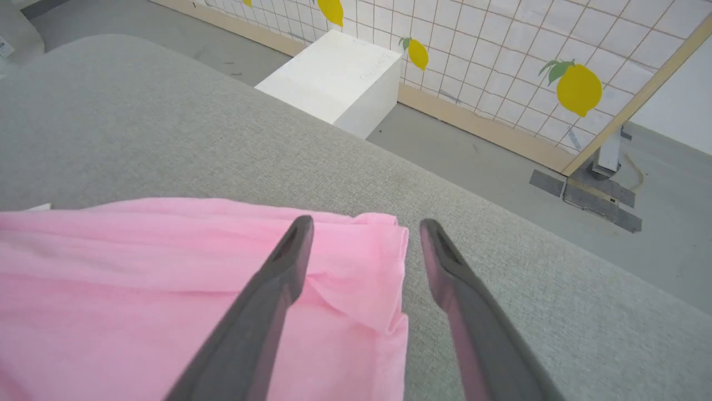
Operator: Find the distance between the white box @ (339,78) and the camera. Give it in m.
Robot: 0.625 m
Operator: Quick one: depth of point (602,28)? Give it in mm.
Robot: 419 mm
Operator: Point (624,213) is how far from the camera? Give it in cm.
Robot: 63.4 cm
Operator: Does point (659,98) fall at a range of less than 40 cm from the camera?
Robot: No
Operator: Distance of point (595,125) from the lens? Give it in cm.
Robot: 52.8 cm
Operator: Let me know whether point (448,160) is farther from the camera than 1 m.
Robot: No
